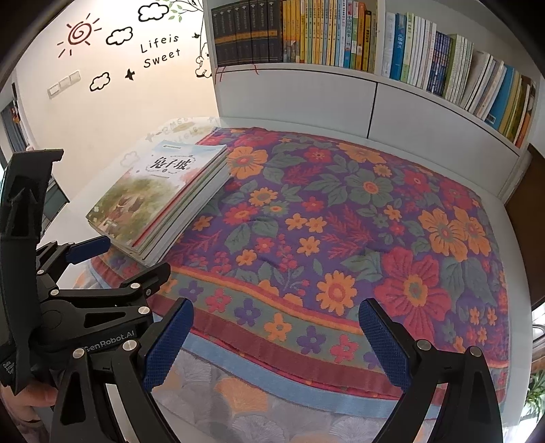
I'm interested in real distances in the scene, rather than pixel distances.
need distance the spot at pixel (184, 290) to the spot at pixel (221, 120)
approx 57.3 cm

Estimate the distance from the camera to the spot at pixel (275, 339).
Maybe 19.8 cm.

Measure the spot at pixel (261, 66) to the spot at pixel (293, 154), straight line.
Best guess: 34.8 cm.

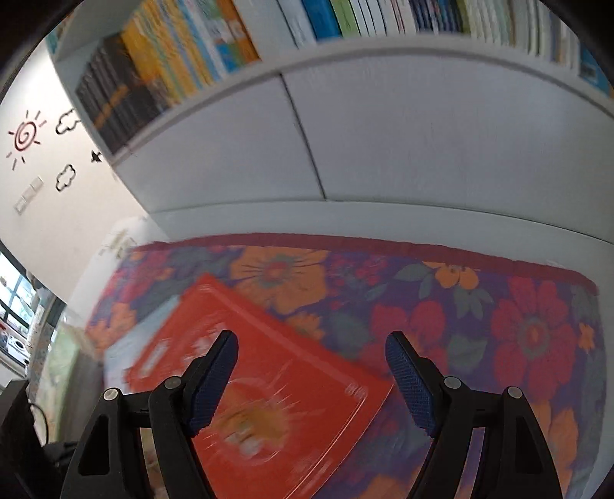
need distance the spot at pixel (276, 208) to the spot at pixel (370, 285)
approx 17.7 cm

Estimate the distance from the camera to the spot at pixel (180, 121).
Maybe 24.1 cm.

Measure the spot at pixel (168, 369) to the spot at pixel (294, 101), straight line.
Best guess: 29.0 cm.

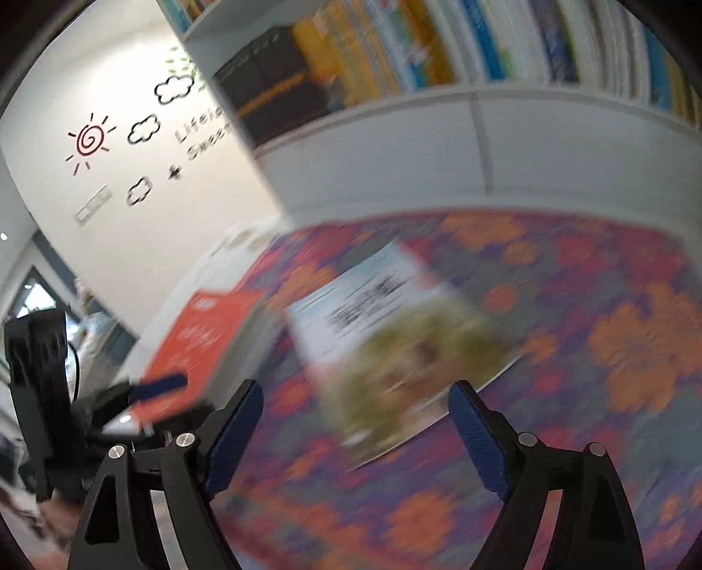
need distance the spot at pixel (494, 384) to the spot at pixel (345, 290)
approx 20.8 cm

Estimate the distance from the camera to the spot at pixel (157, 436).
Maybe 11.3 cm.

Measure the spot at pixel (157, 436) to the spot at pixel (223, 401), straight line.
Best guess: 15.1 cm.

